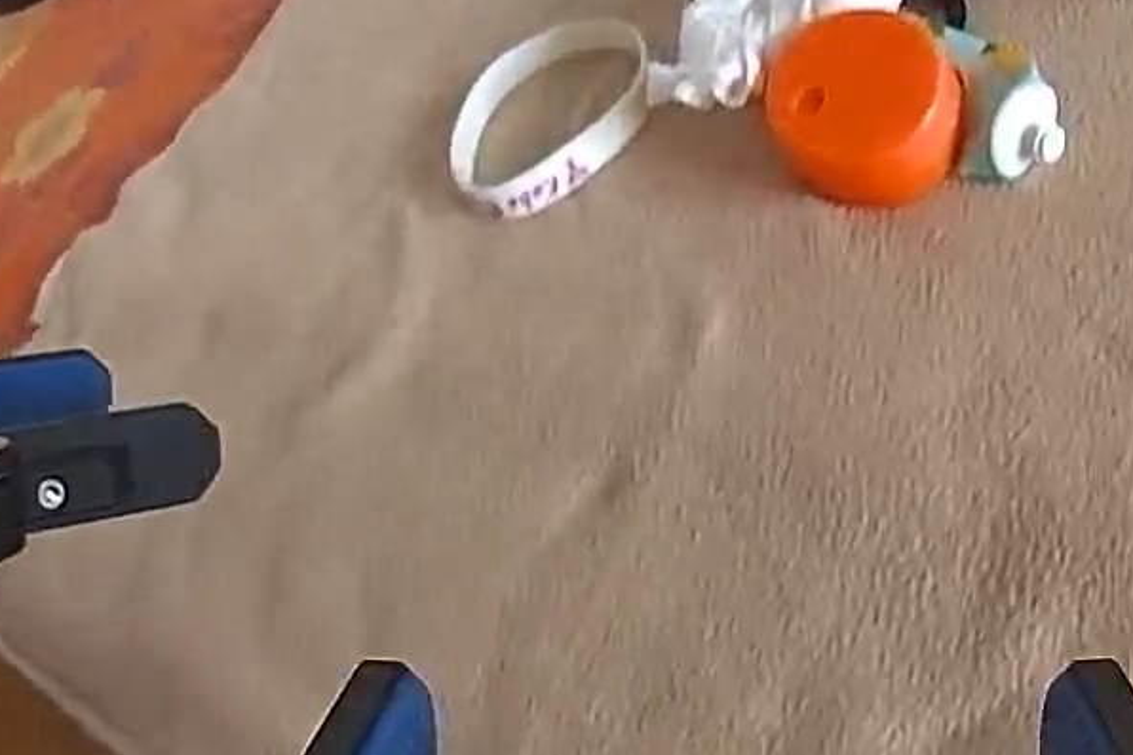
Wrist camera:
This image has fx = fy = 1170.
Does the orange lid seen at (862, 94) stretch wider than 4in? (yes/no) no
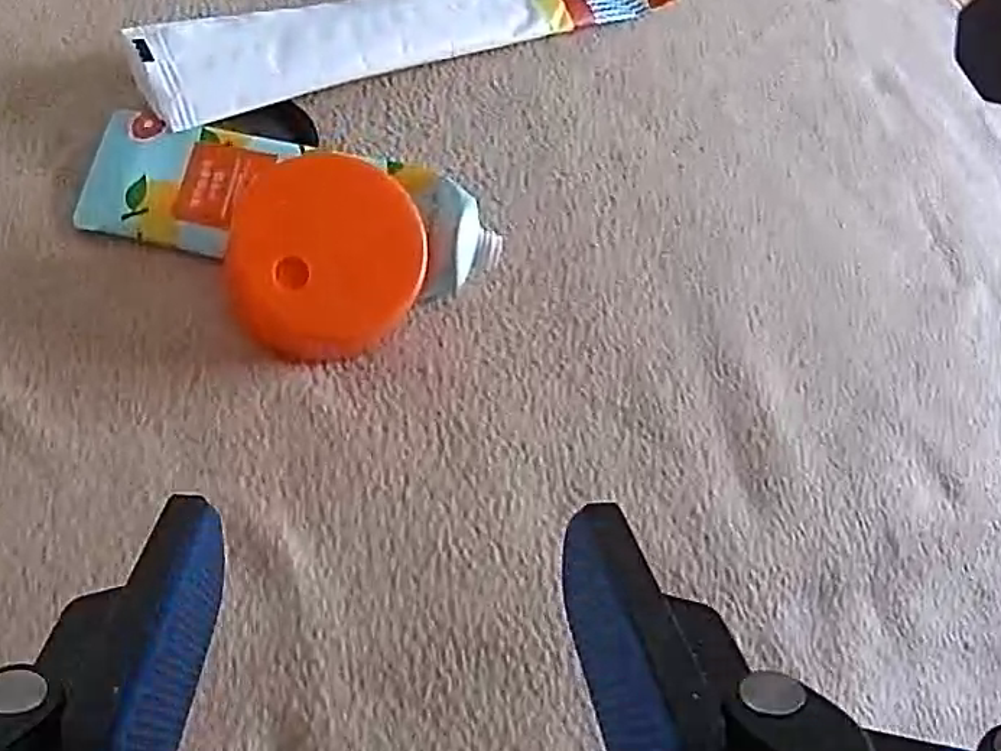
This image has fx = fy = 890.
Does the orange round lid seen at (324, 254) stretch wider than 0.8in? (yes/no) yes
